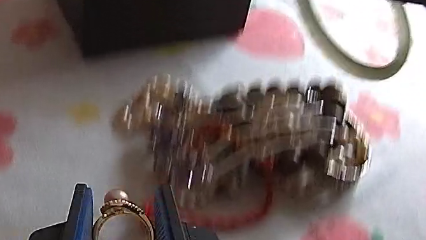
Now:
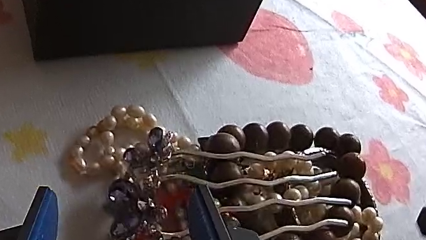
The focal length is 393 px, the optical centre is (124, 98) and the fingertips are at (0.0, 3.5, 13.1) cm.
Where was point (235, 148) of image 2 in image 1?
[241, 105]
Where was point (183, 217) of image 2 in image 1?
[206, 147]
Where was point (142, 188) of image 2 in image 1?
[173, 133]
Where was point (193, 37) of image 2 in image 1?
[203, 29]
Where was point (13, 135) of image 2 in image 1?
[73, 109]
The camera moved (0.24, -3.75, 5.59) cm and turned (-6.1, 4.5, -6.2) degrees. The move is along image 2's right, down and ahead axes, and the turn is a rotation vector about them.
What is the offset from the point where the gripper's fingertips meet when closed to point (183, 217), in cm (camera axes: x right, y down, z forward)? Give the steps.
In image 1: (206, 147)
Lens distortion: small
With the camera's turn undone = (206, 147) rotated by (6.1, -4.5, 6.2) degrees = (170, 111)
Parallax in y = 111 - 217 = -106 px
Pixels from centre = 111 - 98 = 13 px
Depth = (focal length * move down - pixels from centre * move ahead) / parallax = (393 * (-3.75) - 13 * 5.59) / (-106) = (-1473.75 - 72.67) / (-106) = -1546.42 / (-106) = 14.6 cm
Right of the camera ≈ 2.3 cm
Down from the camera ≈ 4.6 cm
From the fingertips = (right, down, depth) - fingertips = (2.3, 4.6, 14.6) - (0.0, 3.5, 13.1) = (2.3, 1.1, 1.5) cm
Is that point where the fingertips would close? maybe
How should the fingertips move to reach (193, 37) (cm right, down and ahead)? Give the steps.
In image 1: (203, 29)
Lens distortion: small
With the camera's turn undone = (203, 29) rotated by (6.1, -4.5, 6.2) degrees = (182, -6)
Parallax in y = -6 - 37 = -43 px
Pixels from centre = -6 - 98 = -104 px
Depth = (focal length * move down - pixels from centre * move ahead) / parallax = (393 * (-3.75) - (-104) * 5.59) / (-43) = (-1473.75 - (-581.36)) / (-43) = -892.39 / (-43) = 20.8 cm
Right of the camera = (x - centre x) * depth / focal length = (193 - 124) * 20.8 / 393 = 3.7 cm
Down from the camera = (y - centre y) * depth / focal length = (37 - 98) * 20.8 / 393 = -3.2 cm
From the fingertips = (right, down, depth) - fingertips = (3.7, -3.2, 20.8) - (0.0, 3.5, 13.1) = (3.7, -6.7, 7.7) cm
Is that point where the fingertips would close? no
